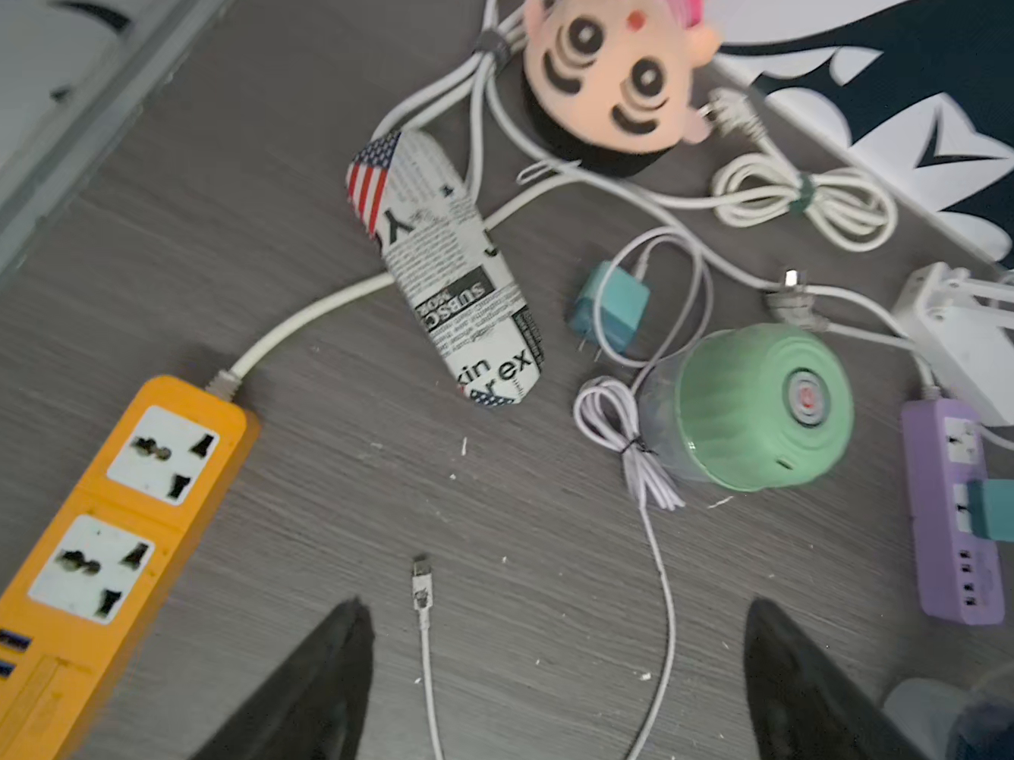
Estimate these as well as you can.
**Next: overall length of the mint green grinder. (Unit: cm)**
12.0

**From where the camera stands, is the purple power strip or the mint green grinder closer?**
mint green grinder

